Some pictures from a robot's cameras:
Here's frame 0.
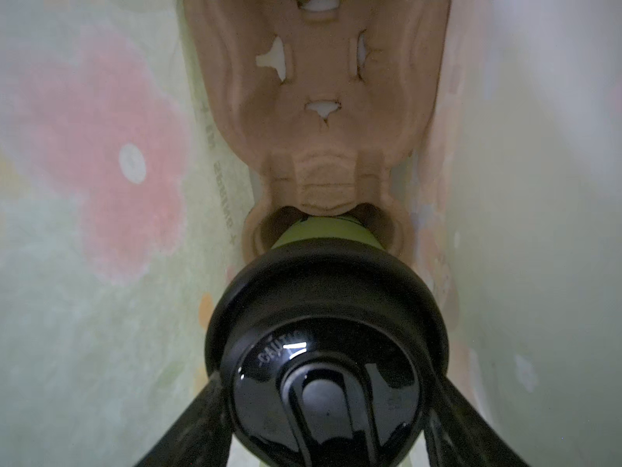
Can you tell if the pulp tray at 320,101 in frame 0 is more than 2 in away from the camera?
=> yes
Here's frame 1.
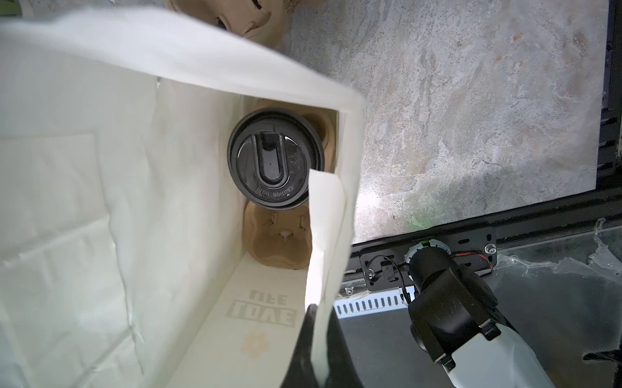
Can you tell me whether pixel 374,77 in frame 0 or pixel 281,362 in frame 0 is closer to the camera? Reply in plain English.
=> Out of pixel 374,77 in frame 0 and pixel 281,362 in frame 0, closest to the camera is pixel 281,362 in frame 0.
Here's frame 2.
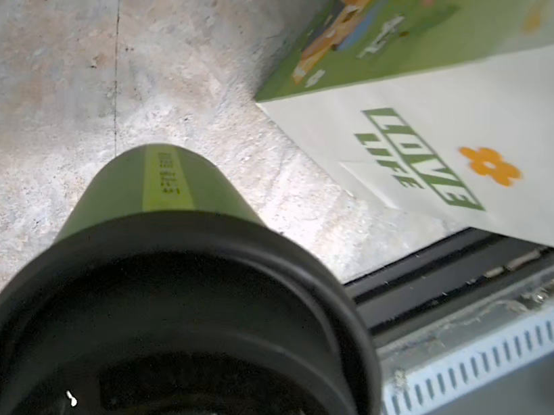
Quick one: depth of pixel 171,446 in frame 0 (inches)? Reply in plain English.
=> Pixel 171,446 in frame 0 has a depth from the camera of 2.4 in.
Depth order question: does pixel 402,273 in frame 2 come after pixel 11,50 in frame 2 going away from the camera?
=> yes
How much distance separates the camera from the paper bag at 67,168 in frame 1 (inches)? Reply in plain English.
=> The distance from the camera to the paper bag at 67,168 in frame 1 is 3.5 in.
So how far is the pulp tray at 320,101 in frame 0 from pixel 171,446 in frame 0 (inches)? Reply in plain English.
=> The estimated distance from pixel 171,446 in frame 0 to the pulp tray at 320,101 in frame 0 is 6.0 in.
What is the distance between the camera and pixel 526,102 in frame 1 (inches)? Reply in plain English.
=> Along the camera's viewing axis, pixel 526,102 in frame 1 is 11.2 in out.
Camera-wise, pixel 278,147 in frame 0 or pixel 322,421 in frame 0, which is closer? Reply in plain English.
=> In the comparison between pixel 278,147 in frame 0 and pixel 322,421 in frame 0, the closer to the camera is pixel 322,421 in frame 0.
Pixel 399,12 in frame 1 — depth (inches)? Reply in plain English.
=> The camera is separated from pixel 399,12 in frame 1 by 10.4 in.
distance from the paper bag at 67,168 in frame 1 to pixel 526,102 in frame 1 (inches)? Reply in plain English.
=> The distance from the paper bag at 67,168 in frame 1 to pixel 526,102 in frame 1 is 17.1 in.
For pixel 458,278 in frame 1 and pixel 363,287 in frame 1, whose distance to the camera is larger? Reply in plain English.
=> Between pixel 458,278 in frame 1 and pixel 363,287 in frame 1, the one lying at greater depth is pixel 363,287 in frame 1.
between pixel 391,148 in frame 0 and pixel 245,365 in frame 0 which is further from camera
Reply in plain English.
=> From the camera's viewpoint, the farther of pixel 391,148 in frame 0 and pixel 245,365 in frame 0 is pixel 391,148 in frame 0.
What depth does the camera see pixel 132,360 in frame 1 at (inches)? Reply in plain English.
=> The camera sees pixel 132,360 in frame 1 at a depth of 5.4 in.
